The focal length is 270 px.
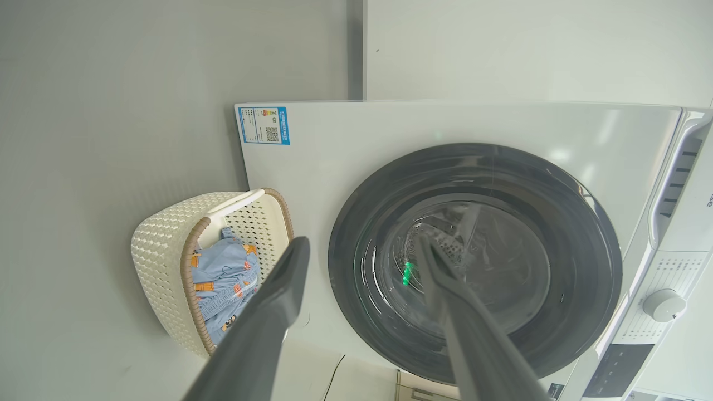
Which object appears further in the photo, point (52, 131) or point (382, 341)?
point (382, 341)

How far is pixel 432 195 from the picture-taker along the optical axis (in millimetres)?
465

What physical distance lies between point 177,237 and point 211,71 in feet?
1.053

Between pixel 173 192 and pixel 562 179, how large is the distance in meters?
0.586

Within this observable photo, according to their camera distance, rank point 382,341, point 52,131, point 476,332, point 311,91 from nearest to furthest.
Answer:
point 476,332
point 52,131
point 382,341
point 311,91

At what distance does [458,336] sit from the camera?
0.069 metres

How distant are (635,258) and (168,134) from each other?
74.7 centimetres

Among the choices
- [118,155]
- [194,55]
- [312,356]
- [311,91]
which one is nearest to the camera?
[118,155]

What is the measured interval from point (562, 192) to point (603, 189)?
5.3cm

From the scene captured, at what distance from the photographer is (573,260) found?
41.6 centimetres

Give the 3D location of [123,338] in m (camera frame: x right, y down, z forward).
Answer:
(-0.330, 0.178, 0.379)

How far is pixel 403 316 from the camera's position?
0.562 m

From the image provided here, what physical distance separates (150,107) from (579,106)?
59.0cm

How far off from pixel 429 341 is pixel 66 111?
26.14 inches

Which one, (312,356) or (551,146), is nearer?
(551,146)

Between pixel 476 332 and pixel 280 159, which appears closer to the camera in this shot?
pixel 476 332

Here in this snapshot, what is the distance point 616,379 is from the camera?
0.511 m

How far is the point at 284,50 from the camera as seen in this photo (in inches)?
27.02

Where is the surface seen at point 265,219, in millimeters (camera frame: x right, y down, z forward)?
(-170, 12, 523)

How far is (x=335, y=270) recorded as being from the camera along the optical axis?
1.772ft

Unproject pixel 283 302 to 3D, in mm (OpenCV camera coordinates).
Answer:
(-21, 27, 82)

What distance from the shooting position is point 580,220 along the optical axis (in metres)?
0.385

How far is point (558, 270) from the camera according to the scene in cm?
44.1
